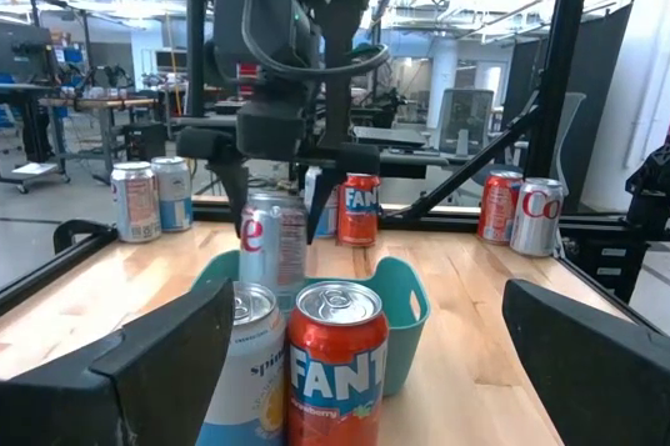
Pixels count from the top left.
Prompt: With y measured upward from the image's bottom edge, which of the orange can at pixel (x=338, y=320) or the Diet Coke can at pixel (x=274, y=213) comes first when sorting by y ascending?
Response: The orange can

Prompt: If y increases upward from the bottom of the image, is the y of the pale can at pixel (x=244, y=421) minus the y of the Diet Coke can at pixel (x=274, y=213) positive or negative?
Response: Negative

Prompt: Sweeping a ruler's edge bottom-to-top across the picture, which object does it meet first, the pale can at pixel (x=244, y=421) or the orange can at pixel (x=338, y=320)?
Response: The pale can

